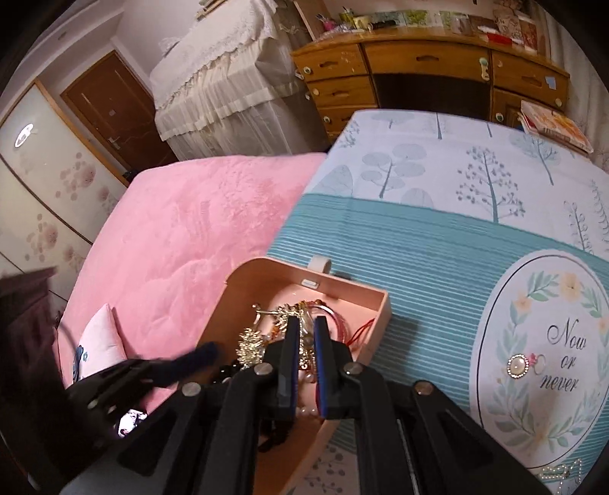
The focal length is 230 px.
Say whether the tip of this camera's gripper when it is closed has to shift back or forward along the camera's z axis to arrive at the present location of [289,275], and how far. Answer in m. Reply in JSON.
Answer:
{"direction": "forward", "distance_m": 0.068}

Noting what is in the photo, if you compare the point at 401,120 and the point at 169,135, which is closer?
the point at 401,120

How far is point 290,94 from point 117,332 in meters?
1.25

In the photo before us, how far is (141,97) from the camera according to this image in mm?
1848

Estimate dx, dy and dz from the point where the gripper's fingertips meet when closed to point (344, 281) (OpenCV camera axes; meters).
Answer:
(0.024, -0.024, 0.023)

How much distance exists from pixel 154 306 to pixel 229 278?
1.527 ft

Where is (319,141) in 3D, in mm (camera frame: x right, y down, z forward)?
(77, -693, 1212)

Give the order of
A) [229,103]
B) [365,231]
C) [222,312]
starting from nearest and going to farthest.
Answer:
[222,312], [365,231], [229,103]

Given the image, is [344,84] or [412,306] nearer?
[412,306]

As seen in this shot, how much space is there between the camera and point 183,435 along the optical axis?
0.143 feet

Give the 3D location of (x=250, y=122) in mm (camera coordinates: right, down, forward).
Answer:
(-319, -813, 1151)

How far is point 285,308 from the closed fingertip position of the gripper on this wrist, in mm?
72

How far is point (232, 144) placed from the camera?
1.36 metres

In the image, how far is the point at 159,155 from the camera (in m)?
2.38

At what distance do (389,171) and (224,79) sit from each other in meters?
1.22

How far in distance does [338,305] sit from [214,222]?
470mm

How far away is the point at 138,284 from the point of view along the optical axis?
60.1 cm

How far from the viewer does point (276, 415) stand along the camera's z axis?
0.223ft

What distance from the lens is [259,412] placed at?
6.5 centimetres

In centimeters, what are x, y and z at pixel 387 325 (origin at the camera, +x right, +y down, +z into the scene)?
(6.6, 5.1, 17.4)

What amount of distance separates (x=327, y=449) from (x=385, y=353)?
92mm

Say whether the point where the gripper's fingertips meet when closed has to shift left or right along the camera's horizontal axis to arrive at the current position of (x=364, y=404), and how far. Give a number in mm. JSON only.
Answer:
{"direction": "right", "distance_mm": 17}

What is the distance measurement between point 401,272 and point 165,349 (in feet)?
1.63

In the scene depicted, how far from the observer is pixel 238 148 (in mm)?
1383

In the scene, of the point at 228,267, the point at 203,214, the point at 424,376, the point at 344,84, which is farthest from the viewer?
the point at 344,84

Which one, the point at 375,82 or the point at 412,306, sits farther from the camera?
the point at 375,82

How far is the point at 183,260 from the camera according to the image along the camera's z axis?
0.55 metres
